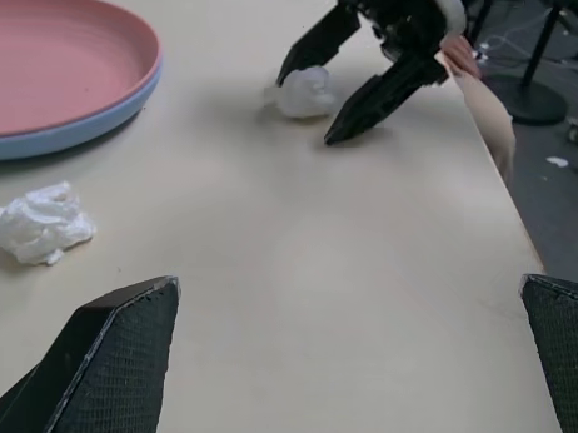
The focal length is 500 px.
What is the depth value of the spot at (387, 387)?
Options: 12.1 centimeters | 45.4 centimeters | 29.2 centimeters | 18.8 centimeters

18.8 centimeters

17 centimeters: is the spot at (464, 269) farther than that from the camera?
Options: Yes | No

Yes

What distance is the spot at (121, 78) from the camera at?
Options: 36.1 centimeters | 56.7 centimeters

36.1 centimeters

